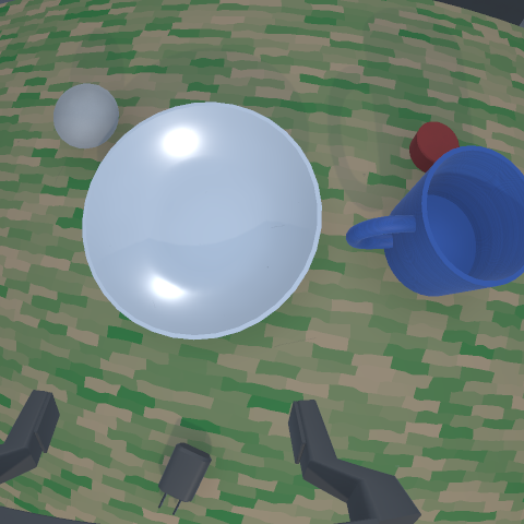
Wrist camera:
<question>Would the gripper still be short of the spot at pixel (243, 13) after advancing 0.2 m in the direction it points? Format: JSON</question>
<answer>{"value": true}</answer>
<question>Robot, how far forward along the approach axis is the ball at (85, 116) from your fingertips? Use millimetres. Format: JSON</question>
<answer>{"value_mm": 225}</answer>
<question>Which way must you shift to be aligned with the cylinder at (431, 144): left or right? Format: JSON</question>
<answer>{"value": "right"}</answer>
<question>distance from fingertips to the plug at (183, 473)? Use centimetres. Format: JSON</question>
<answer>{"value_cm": 18.7}</answer>
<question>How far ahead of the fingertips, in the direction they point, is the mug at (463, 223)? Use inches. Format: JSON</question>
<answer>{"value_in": 6.5}</answer>
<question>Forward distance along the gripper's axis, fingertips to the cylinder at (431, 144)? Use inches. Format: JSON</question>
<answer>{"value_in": 7.3}</answer>
